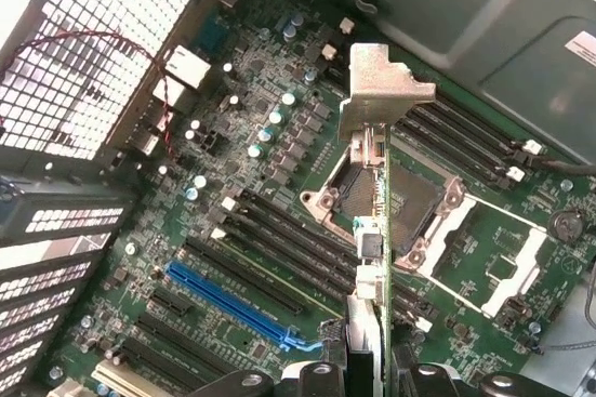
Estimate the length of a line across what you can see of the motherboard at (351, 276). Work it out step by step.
Actual size: about 29.5 cm
Opposite edges: (139, 166), (521, 365)
Size in the image = sqrt((521 - 139)^2 + (365 - 166)^2) = 431 px
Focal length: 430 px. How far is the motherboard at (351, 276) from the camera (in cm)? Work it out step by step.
Depth = focal length * actual size / size in the image = 430 * 29.5 / 431 = 29.4 cm
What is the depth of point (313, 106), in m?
0.285
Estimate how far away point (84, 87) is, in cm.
20.6
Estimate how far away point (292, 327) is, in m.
0.288
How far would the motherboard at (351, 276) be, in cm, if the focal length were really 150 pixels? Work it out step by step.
Depth = focal length * actual size / size in the image = 150 * 29.5 / 431 = 10.3 cm
